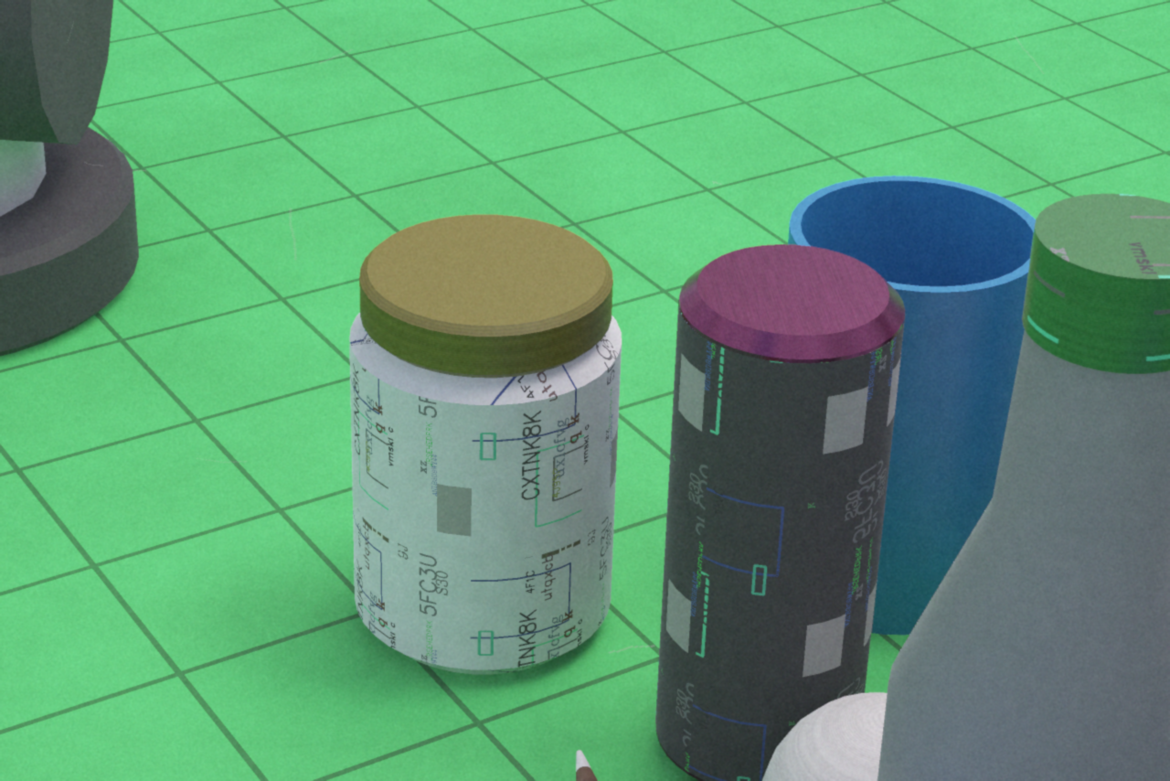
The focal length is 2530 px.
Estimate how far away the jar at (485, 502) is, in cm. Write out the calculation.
Actual size ≈ 12.2 cm
Edges: (485, 214), (485, 673)
Size in the image = 673 - 214 = 459 px
Depth = focal length × actual size / size in the image = 2530 × 12.2 / 459 = 67.2 cm
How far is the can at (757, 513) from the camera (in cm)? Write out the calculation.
Actual size ≈ 5.2 cm
Edges: (667, 508), (882, 520)
Size in the image = √((882 - 667)² + (520 - 508)²) = 215 px
Depth = focal length × actual size / size in the image = 2530 × 5.2 / 215 = 61.2 cm
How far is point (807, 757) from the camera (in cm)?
57.7
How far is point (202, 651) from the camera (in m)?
0.686
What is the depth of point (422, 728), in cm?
66.1
